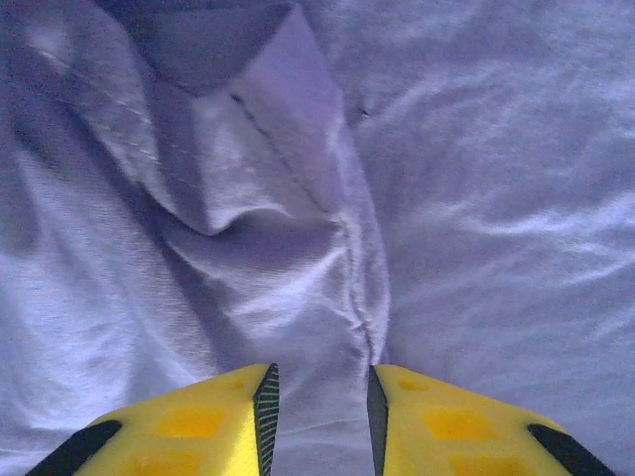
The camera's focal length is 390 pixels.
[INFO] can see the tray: NO
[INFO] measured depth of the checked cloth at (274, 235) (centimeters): checked cloth not visible
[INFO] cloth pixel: (298, 198)
